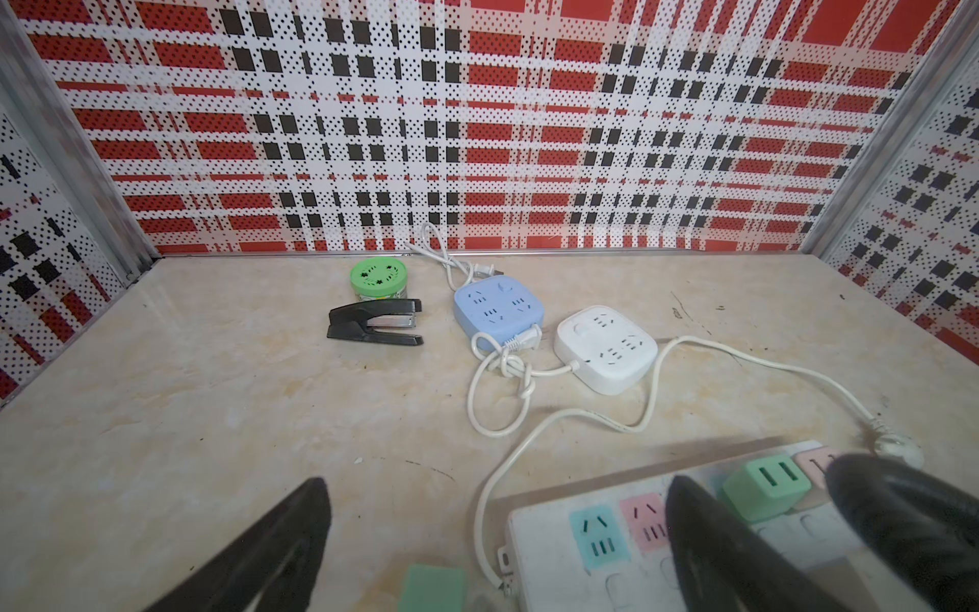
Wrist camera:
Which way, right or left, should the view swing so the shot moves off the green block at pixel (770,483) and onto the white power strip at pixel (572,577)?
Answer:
left
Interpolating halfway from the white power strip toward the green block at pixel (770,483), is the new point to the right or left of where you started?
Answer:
right
